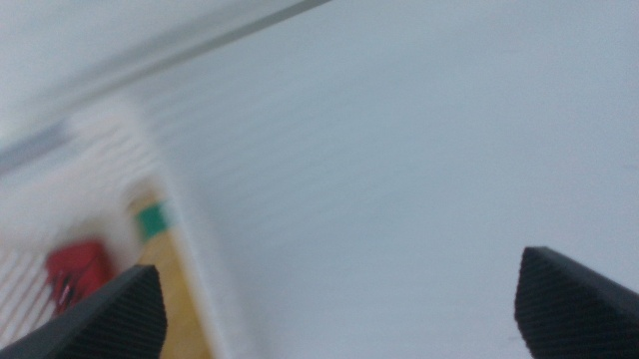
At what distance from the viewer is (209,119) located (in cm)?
50.0

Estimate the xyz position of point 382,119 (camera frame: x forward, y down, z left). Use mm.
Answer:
(483, -67, -62)

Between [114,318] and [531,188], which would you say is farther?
[531,188]

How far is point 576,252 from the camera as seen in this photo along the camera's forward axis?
16.76 inches

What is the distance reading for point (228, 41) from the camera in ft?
1.742

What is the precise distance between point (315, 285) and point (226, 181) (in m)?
0.143

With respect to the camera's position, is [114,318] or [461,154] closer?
[114,318]

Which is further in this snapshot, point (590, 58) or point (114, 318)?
point (590, 58)

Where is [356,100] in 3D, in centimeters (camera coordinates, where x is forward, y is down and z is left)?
(49.2, -8.9, -3.5)

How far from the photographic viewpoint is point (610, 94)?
18.21 inches

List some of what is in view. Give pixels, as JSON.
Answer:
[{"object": "slim red soda can", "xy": [79, 274]}]

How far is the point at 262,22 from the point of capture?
0.538m

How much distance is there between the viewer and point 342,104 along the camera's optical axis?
49.3 cm

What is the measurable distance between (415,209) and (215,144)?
0.224 meters

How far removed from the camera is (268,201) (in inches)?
18.55

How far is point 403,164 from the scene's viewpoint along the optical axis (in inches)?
18.38

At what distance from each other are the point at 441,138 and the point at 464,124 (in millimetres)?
28

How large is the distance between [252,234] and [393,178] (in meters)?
0.157
